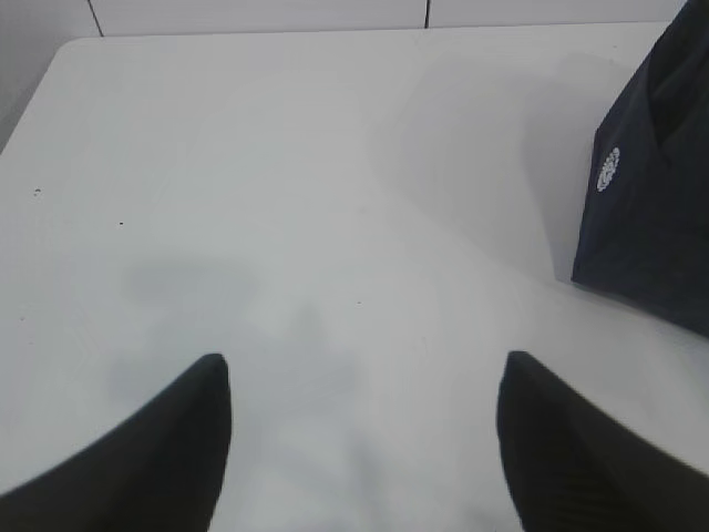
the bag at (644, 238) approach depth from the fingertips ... 25 centimetres.
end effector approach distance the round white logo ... 32 centimetres.
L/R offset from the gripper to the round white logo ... Right by 19 centimetres.
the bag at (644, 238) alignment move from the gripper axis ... Right by 19 centimetres, down by 5 centimetres.
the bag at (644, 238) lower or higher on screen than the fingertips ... Higher.
